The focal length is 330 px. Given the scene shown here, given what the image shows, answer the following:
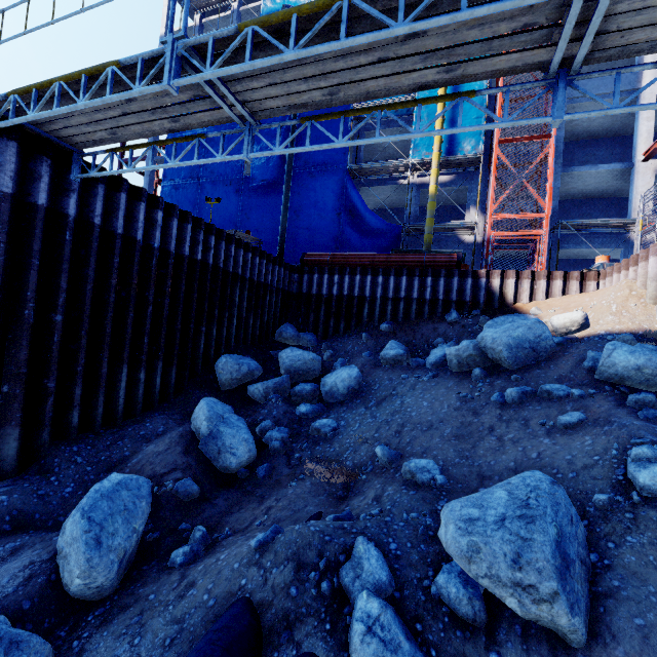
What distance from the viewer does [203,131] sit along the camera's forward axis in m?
25.8

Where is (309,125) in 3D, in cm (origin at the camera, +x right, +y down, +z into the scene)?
(-27, -286, 464)

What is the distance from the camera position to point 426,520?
4273 mm

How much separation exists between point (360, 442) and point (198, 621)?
417 centimetres

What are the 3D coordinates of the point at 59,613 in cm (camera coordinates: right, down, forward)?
(-327, 346, 398)

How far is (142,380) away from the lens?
27.1 feet

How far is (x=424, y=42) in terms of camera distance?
134 inches

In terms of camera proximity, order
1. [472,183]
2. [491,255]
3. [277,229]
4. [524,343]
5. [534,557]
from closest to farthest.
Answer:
[534,557], [524,343], [491,255], [472,183], [277,229]

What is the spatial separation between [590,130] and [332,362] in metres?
23.4

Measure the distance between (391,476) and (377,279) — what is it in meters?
9.81

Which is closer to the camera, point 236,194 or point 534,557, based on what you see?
point 534,557

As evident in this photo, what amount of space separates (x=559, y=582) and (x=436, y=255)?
12293 mm

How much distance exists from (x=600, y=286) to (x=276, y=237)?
59.4ft

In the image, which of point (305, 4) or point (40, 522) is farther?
point (40, 522)

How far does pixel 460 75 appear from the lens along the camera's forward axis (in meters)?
3.73

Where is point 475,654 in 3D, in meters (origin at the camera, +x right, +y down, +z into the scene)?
(1.29, 2.86, 2.89)

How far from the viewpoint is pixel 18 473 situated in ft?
20.1

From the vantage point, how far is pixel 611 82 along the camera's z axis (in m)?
18.2

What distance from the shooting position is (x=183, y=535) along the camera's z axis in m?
5.32

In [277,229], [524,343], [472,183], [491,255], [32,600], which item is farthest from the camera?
[277,229]

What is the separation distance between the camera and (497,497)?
3.29 m

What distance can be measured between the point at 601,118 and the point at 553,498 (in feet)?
86.0
